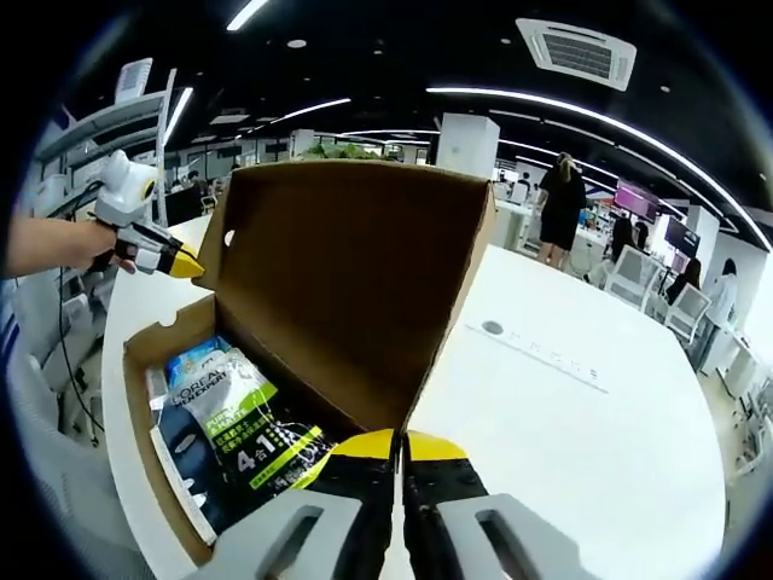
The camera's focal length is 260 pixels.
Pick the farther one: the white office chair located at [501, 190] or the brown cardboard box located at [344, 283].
The white office chair.

